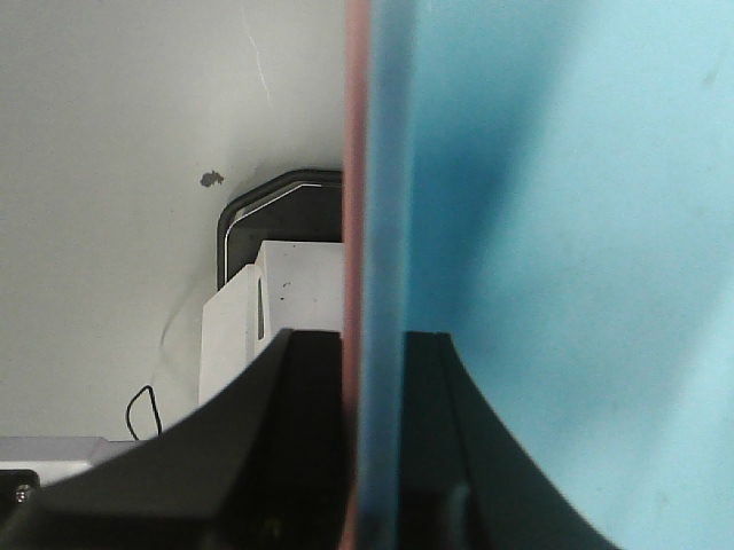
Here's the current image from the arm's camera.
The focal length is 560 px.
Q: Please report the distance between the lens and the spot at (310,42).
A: The depth is 105.0 centimeters.
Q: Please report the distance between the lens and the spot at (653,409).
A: The depth is 20.8 centimeters.
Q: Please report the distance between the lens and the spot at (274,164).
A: The depth is 104.2 centimeters.
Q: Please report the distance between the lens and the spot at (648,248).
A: The depth is 18.6 centimeters.
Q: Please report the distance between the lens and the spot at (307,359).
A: The depth is 11.2 centimeters.
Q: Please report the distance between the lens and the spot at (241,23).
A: The depth is 107.4 centimeters.
